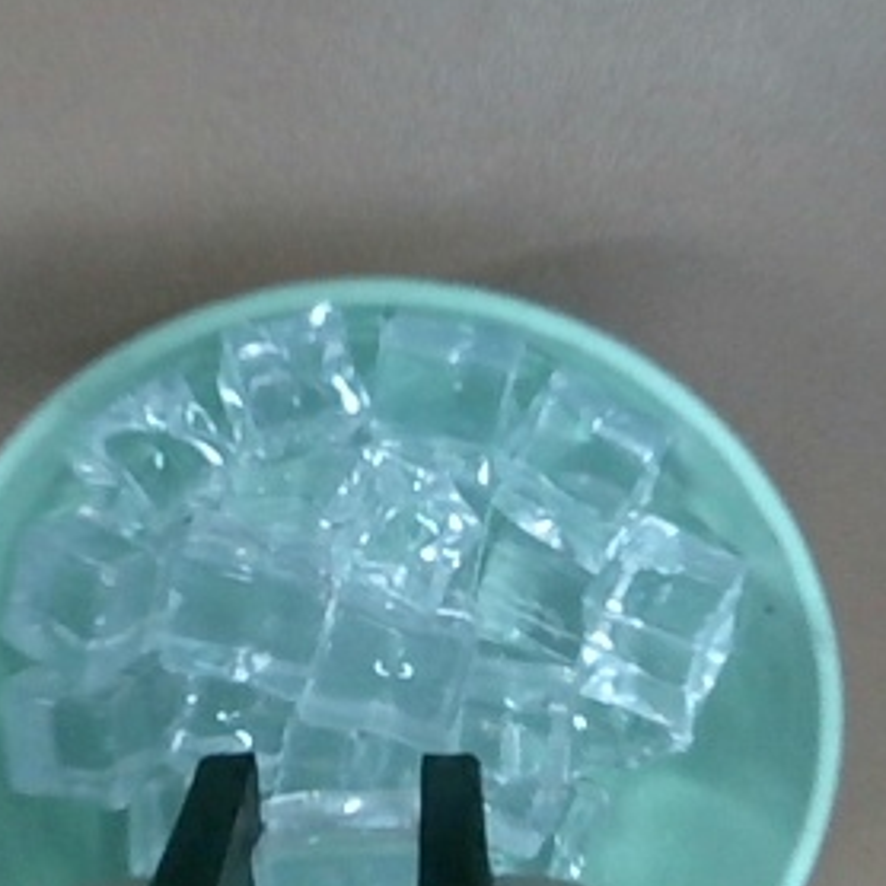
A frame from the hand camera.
Operator: If the green bowl at (712,830) swapped spots with whatever lies at the centre of the frame, would the centre item head right or left?
Robot: right
Operator: If this photo were mirrored left to right, would the ice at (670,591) end up on the right half?
Robot: no
